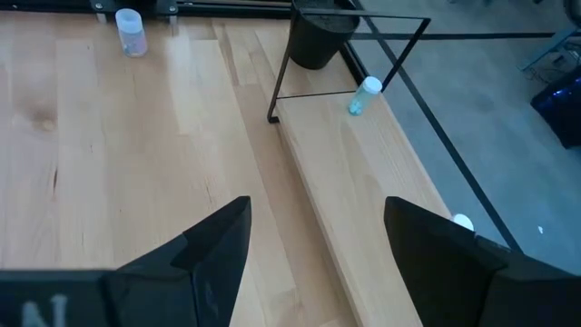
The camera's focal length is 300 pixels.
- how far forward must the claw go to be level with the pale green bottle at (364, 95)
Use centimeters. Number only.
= 33.3
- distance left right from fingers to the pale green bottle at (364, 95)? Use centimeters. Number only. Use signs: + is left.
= -9.6
